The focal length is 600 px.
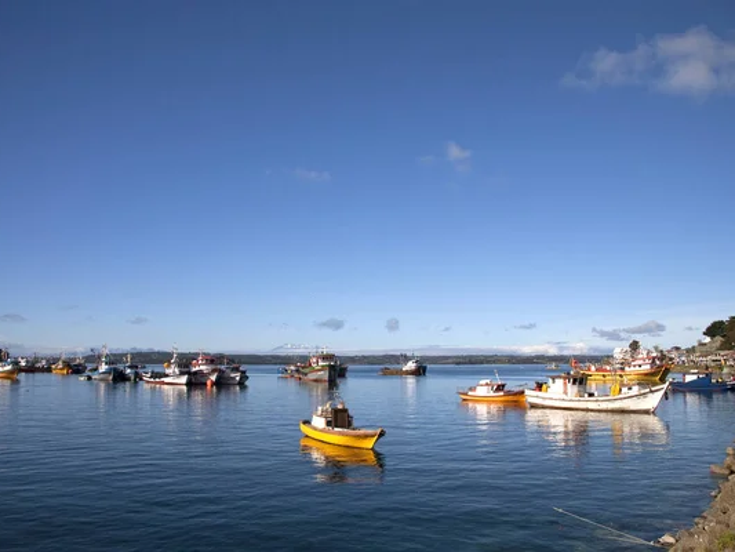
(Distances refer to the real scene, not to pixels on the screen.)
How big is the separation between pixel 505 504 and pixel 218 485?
14.9m

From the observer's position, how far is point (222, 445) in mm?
45850

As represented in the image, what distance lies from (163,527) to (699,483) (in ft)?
90.2

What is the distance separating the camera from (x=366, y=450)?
138ft

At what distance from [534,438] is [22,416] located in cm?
5330

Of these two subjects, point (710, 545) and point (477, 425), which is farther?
point (477, 425)

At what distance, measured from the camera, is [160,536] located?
23218 millimetres

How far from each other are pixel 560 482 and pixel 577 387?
43079mm

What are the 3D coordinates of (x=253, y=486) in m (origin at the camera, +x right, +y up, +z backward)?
(-6.08, -11.19, -31.85)

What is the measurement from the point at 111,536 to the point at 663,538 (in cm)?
2091

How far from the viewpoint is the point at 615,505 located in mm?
28234

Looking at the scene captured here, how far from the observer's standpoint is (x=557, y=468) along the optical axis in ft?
123

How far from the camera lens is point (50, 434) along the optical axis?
51.1 m

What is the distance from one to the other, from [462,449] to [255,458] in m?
15.3

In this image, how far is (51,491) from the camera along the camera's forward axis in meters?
30.0

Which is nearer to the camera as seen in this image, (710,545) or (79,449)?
(710,545)

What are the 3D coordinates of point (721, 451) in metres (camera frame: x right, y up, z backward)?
(25.18, -12.55, -43.73)

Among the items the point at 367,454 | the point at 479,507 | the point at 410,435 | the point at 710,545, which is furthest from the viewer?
the point at 410,435

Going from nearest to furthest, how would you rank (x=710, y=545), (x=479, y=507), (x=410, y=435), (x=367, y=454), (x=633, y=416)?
1. (x=710, y=545)
2. (x=479, y=507)
3. (x=367, y=454)
4. (x=410, y=435)
5. (x=633, y=416)

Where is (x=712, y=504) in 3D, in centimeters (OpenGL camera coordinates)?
(1500, -997, -2677)

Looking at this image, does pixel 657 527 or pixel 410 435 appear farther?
pixel 410 435

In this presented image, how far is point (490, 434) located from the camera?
53.3 m

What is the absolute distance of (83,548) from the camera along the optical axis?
21815 mm
